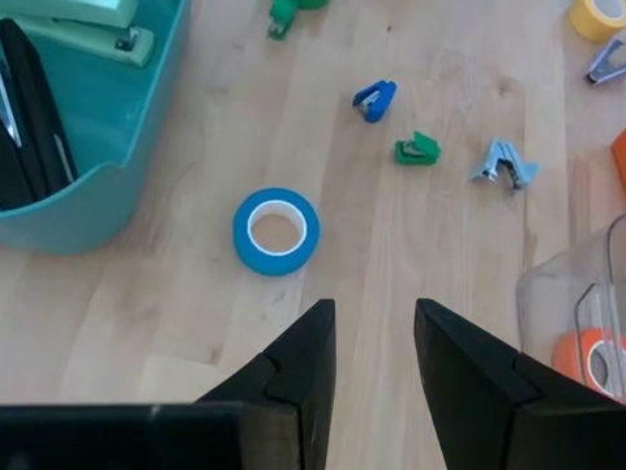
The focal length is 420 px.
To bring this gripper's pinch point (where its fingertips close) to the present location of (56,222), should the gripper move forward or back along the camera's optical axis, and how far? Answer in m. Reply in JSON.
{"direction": "forward", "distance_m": 0.110}

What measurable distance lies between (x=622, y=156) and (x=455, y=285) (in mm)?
236

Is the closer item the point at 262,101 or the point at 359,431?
the point at 359,431

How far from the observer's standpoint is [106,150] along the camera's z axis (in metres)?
0.326

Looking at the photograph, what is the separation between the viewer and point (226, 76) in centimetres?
36.7

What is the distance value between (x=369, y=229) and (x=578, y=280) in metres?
0.197

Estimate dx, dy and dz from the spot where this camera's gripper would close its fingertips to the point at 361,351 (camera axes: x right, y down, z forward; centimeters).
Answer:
(2.1, 6.7, 20.4)

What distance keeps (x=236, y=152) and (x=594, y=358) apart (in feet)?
1.111

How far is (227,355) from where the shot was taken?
296 millimetres

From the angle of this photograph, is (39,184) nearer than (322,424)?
No

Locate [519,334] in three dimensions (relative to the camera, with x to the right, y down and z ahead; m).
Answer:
(0.171, 0.083, 0.339)

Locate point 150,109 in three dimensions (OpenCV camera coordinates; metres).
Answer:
(-0.102, -0.080, 0.272)

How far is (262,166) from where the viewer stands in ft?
1.135

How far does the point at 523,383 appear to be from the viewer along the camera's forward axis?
0.204ft

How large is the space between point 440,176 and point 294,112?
0.141 meters

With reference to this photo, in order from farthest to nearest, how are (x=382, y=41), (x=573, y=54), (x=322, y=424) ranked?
(x=573, y=54) → (x=382, y=41) → (x=322, y=424)

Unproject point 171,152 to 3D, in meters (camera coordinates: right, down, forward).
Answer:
(-0.110, -0.065, 0.336)

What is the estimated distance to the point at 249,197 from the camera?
31.0 cm

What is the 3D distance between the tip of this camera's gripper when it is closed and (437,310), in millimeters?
18

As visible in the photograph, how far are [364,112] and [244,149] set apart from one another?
0.371 ft

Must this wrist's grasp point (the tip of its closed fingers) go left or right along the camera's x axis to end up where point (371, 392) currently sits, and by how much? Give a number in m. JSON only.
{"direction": "right", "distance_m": 0.027}

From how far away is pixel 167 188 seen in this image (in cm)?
32.7

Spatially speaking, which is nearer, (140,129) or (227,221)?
(140,129)

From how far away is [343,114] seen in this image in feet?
1.233

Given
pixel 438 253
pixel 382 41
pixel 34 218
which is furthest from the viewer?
pixel 382 41

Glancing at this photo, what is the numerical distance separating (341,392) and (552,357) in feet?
0.600

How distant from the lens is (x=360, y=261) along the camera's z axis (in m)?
0.335
